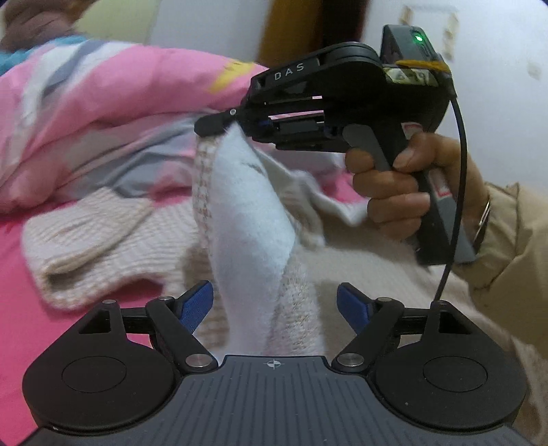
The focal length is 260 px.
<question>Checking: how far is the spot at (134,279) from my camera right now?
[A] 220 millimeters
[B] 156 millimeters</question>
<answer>A</answer>
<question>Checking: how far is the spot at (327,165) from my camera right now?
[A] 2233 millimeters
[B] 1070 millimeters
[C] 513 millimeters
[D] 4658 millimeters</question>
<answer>C</answer>
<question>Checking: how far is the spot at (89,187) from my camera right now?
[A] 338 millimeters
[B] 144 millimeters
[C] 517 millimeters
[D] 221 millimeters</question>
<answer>A</answer>
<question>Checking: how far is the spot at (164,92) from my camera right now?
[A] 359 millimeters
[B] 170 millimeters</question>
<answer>A</answer>
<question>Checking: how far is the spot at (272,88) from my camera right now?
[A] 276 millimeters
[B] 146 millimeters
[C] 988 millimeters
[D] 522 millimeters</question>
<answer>B</answer>
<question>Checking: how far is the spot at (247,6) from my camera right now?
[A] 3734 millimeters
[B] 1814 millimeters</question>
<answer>B</answer>
